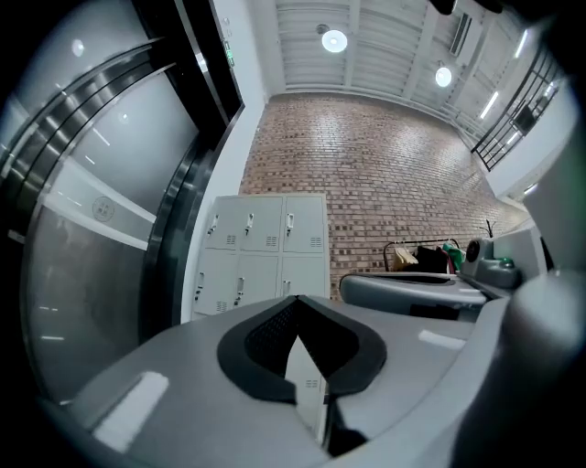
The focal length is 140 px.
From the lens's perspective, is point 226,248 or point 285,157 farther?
point 285,157

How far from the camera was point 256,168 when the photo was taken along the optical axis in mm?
1719

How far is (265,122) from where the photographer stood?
84.31 inches

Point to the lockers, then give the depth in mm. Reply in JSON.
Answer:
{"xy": [266, 244], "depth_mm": 904}

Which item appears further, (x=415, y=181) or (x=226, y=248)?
(x=415, y=181)

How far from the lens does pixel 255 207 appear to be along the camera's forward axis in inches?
39.69

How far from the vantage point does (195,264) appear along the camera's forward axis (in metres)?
0.863

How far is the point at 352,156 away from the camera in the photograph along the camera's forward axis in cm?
170.4

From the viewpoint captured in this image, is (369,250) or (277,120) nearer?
(369,250)

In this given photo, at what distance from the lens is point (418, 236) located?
1267mm

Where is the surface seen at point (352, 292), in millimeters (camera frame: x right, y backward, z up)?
(41, -90, -43)

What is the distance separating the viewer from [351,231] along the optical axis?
1.341m

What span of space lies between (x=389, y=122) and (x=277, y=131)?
231.0 cm

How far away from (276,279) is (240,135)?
1.790m

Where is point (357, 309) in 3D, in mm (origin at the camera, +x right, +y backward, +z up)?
(40, -77, -49)

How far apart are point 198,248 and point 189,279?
0.235 meters

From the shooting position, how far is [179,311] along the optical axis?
650 millimetres

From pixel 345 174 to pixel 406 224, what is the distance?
3.086ft
